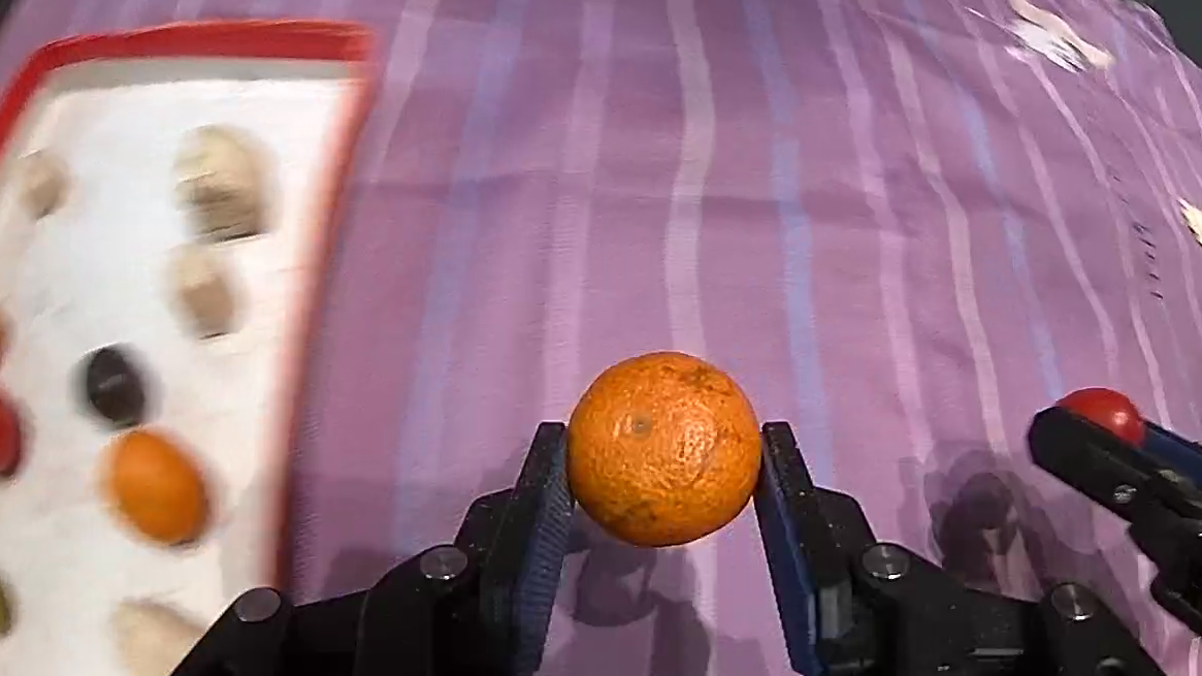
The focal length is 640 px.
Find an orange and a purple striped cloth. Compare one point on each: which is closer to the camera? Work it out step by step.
Orange: pixel (664, 436), depth ≈ 10.7 cm
Purple striped cloth: pixel (716, 100), depth ≈ 27.6 cm
Depths: 10.7 < 27.6
Closer: orange
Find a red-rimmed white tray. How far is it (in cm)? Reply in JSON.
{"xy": [246, 380], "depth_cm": 17.3}
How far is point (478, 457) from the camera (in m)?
0.181
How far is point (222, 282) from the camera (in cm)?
16.8
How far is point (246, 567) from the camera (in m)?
0.145
